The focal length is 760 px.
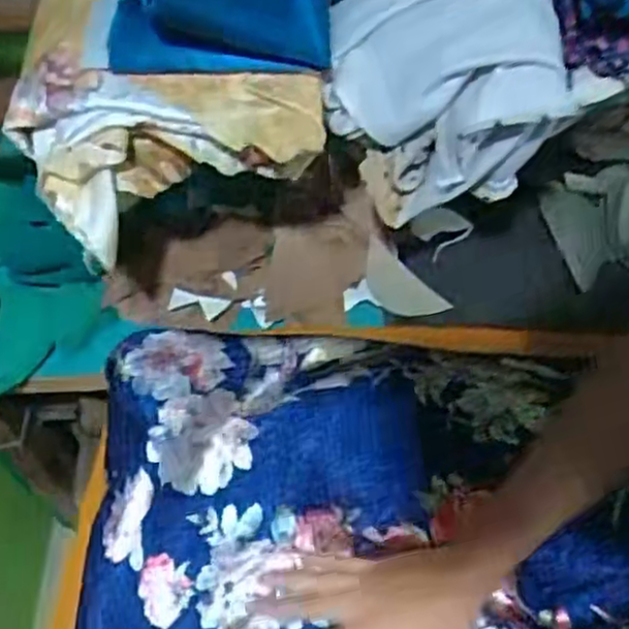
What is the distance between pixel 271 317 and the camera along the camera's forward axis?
32.96 inches

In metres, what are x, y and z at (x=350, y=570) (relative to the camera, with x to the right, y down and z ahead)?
(0.026, 0.182, 0.542)

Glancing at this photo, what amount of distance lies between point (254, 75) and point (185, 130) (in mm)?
68

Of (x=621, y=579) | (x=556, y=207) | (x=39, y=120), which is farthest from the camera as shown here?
(x=556, y=207)

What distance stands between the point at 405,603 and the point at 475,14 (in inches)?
17.04

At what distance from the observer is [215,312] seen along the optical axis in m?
0.806

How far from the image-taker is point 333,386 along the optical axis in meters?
0.592

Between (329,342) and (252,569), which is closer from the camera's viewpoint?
(252,569)

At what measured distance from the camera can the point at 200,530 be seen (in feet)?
1.845

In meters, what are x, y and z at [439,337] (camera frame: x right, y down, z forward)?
(0.110, 0.020, 0.665)

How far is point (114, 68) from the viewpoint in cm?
57.8

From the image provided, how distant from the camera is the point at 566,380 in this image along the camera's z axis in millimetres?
600

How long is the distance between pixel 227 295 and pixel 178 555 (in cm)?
33.3

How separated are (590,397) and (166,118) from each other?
390mm

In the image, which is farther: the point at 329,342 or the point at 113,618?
the point at 329,342

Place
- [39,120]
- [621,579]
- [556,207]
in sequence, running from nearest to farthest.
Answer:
1. [621,579]
2. [39,120]
3. [556,207]

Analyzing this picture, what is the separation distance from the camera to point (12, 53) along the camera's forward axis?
888 millimetres

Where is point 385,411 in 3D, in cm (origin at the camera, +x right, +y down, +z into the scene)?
(5.5, 7.4, 58.4)

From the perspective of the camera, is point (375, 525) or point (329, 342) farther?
point (329, 342)

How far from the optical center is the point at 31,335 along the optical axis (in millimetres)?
838

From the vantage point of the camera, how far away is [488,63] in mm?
550

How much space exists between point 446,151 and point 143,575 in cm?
38.9

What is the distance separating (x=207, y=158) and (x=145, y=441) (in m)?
0.228
